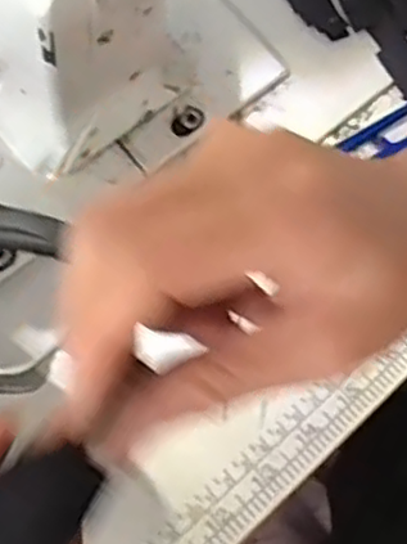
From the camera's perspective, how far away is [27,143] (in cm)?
38.7

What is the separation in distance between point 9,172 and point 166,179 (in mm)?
222

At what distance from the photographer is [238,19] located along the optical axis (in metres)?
0.423

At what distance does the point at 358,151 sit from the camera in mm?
412

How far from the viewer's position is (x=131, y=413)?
189 mm

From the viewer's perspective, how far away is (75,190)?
15.33 inches

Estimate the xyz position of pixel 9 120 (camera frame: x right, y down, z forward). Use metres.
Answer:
(-0.094, -0.074, 0.390)

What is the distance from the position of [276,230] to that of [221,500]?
0.677 ft

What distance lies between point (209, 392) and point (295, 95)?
26.1 centimetres

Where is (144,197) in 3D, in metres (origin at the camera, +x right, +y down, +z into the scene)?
(-0.013, -0.017, 0.182)

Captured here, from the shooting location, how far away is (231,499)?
0.355 metres

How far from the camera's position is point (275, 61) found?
0.420 m

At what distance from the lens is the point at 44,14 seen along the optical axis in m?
0.272

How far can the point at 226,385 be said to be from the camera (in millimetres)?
193

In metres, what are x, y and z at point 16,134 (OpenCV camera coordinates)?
(-0.090, -0.067, 0.388)
